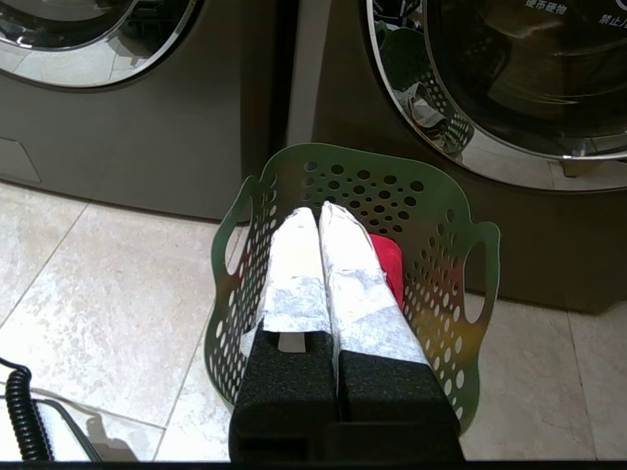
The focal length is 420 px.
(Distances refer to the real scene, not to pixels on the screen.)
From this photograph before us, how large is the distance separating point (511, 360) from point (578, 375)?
12.4 cm

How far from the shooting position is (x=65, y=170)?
808 millimetres

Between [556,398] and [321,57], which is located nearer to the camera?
[321,57]

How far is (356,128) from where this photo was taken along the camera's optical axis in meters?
0.63

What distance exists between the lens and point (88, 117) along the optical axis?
2.273 ft

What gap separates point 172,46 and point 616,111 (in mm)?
579

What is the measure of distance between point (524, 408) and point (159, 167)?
78.4cm

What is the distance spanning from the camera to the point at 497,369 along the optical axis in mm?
791

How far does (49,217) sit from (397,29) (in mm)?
782

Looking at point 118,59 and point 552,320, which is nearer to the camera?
point 118,59

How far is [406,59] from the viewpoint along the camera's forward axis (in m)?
0.52

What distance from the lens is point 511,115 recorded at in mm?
555

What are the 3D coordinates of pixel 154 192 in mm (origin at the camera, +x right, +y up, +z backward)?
(-327, 87, -832)

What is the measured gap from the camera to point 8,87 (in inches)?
25.97

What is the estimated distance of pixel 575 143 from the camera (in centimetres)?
56.5

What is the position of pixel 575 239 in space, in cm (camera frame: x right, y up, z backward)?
(42.4, -0.8, -71.4)
